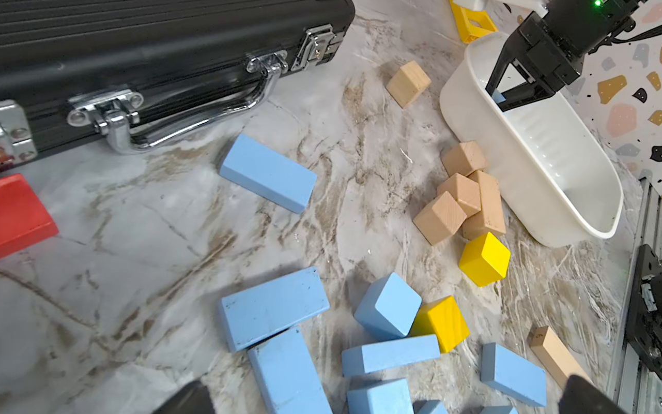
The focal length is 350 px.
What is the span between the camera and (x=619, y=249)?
0.451 metres

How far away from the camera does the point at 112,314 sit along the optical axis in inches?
7.84

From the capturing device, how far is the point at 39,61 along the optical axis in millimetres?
170

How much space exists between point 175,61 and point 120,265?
0.352ft

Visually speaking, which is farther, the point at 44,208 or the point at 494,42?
the point at 494,42

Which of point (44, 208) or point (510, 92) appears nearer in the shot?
point (44, 208)

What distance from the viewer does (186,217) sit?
232 mm

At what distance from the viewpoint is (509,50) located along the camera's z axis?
300mm

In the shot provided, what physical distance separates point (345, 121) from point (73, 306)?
22.1 cm

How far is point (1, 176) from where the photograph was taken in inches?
7.96

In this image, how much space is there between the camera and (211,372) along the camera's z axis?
0.205m

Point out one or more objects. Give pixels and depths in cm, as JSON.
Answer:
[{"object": "white tray", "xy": [556, 160], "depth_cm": 43.6}]

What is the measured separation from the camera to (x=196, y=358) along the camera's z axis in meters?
0.205

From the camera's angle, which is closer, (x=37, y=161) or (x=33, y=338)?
(x=33, y=338)

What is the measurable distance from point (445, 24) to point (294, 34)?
1.069 feet

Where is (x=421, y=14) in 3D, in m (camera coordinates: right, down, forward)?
(0.127, -0.248, 0.460)

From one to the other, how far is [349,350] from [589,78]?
70.1 centimetres

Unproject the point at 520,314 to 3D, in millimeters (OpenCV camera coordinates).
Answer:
(185, 98, 316)
